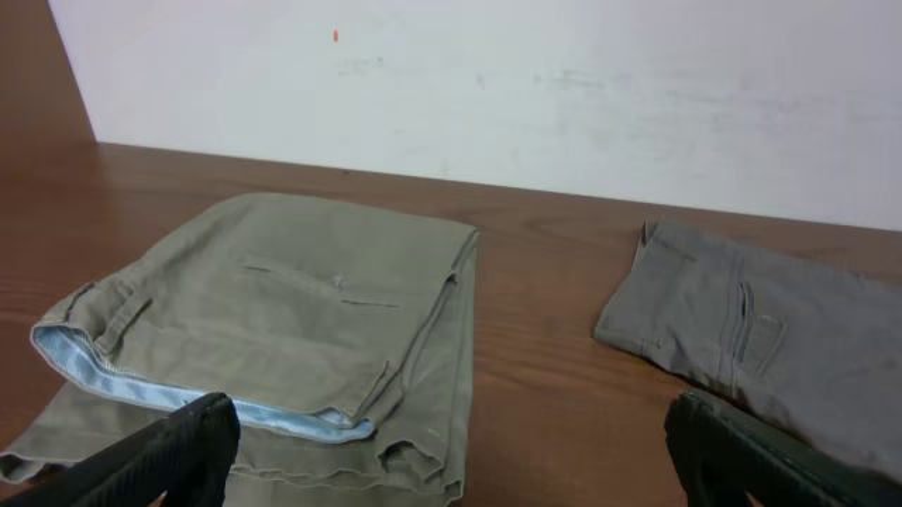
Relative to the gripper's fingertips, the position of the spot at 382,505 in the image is lower.
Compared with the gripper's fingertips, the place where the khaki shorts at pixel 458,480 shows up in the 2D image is lower.
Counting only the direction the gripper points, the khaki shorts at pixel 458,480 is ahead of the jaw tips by 10 centimetres.
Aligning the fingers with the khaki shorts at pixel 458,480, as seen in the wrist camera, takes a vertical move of 15 centimetres down.
